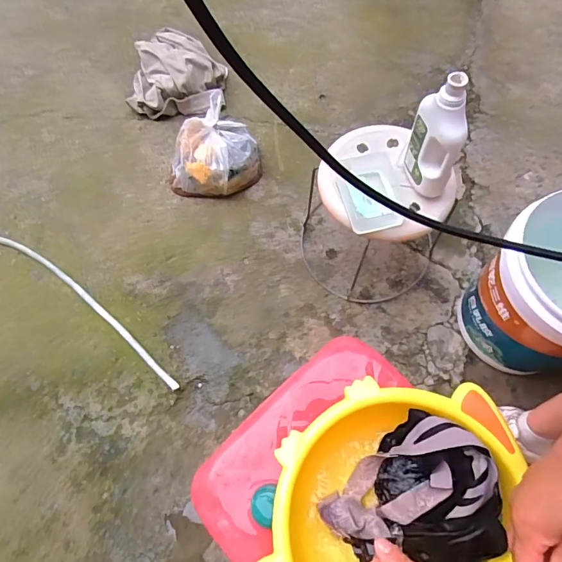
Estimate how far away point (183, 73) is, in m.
1.304
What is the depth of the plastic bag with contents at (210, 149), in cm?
122.3
